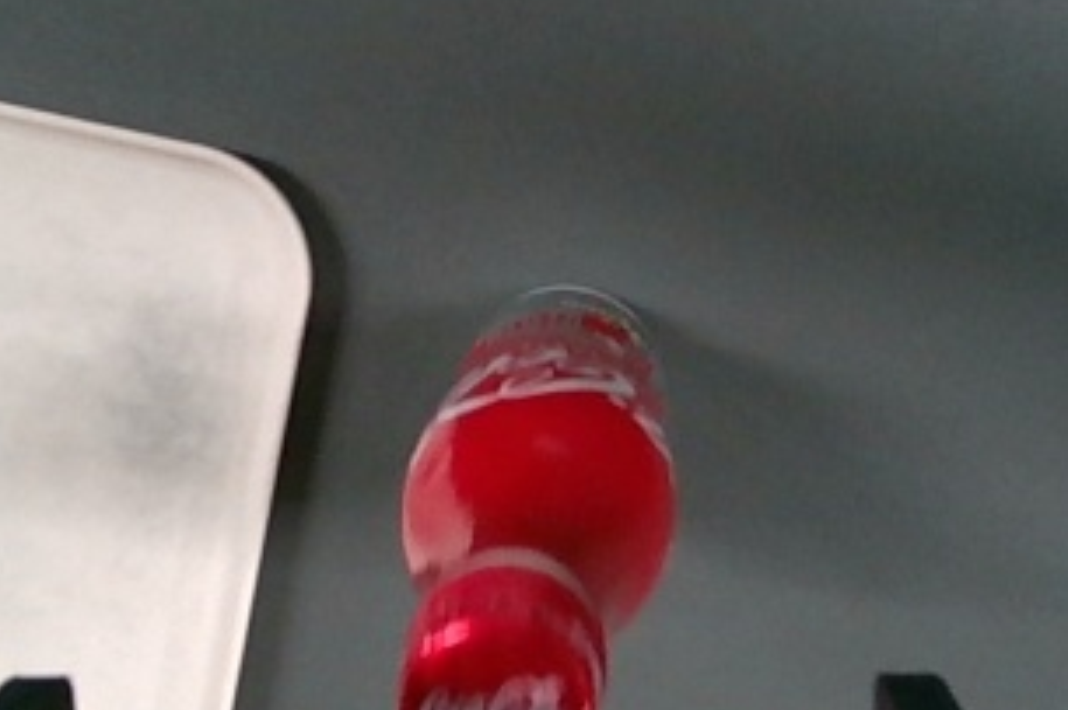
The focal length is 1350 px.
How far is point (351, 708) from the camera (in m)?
0.37
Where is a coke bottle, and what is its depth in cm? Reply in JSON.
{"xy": [541, 484], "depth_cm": 22.5}
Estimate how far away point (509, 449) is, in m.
0.23
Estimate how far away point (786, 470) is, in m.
0.36
